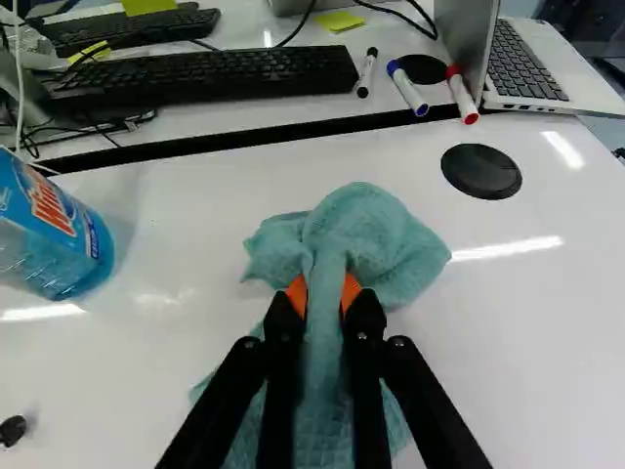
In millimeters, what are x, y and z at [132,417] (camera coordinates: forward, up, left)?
(166, -126, 137)

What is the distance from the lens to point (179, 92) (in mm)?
318

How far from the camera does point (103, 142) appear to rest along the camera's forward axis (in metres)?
0.304

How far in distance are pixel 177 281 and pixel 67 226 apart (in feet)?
0.307

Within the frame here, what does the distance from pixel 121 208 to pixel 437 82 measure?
0.458 m

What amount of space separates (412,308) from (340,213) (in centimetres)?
10.5

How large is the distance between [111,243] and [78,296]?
0.181 feet

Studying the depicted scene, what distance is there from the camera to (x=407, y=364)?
11.2cm

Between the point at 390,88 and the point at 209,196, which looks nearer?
the point at 209,196

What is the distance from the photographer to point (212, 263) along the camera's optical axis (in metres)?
0.226

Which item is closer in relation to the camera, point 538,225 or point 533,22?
point 538,225

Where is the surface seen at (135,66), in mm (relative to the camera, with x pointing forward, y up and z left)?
(341, 265, 279)

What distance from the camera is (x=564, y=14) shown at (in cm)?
138.9

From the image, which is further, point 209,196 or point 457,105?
point 457,105

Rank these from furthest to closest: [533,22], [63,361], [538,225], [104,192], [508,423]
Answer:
[533,22] → [104,192] → [538,225] → [63,361] → [508,423]

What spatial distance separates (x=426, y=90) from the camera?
344mm

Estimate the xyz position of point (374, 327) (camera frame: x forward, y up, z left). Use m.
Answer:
(0.124, -0.044, -0.028)

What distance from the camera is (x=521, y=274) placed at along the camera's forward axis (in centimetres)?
21.5

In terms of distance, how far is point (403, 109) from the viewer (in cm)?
32.4

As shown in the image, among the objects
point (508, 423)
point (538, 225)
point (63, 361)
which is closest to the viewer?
point (508, 423)

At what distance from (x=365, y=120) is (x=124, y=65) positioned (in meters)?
0.375

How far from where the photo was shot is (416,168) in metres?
0.279

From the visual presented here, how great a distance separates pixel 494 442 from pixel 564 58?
1.853ft
